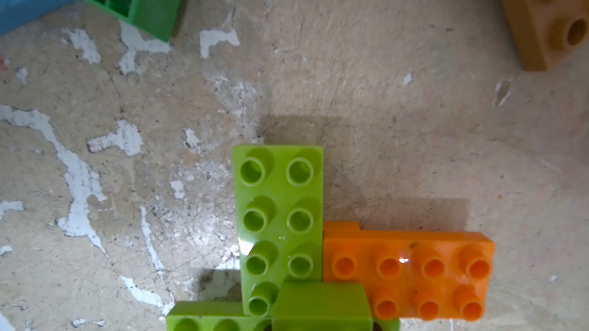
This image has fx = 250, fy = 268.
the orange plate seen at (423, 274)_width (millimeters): 31
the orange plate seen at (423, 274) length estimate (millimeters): 62
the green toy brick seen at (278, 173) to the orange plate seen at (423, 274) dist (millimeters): 62
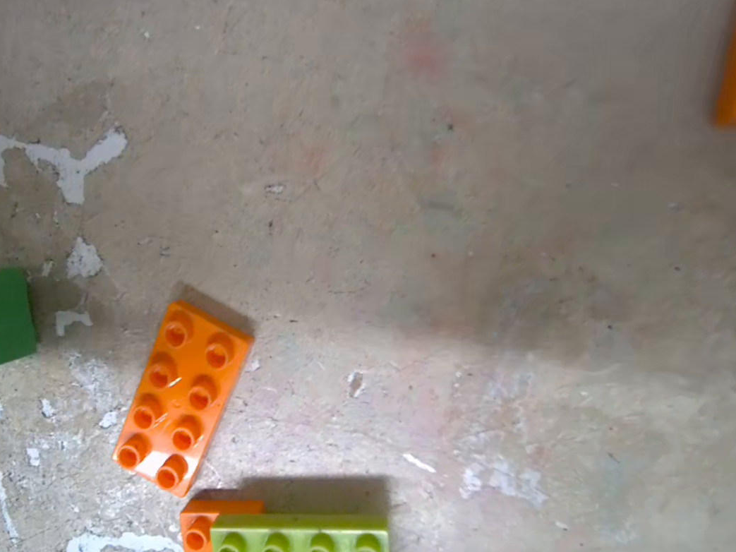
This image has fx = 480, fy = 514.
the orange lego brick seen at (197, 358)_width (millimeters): 32
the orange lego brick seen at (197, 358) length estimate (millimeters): 64
